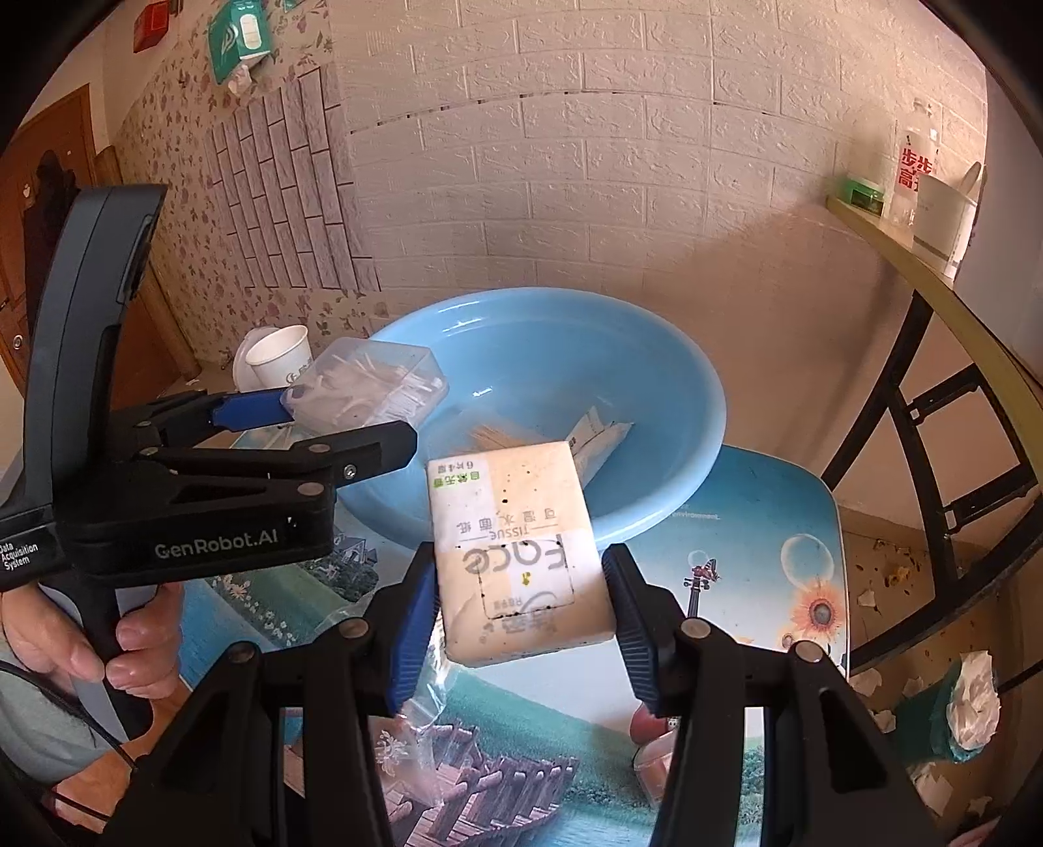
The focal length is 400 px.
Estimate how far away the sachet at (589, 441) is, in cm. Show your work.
Actual size ≈ 3.2 cm
Opposite edges: (573, 428), (608, 456)
Size in the image = √((608 - 573)² + (456 - 428)²) = 45 px
Depth = focal length × actual size / size in the image = 400 × 3.2 / 45 = 28.4 cm
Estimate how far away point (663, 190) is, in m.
0.50
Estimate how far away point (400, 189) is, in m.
0.65
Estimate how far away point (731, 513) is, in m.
0.27
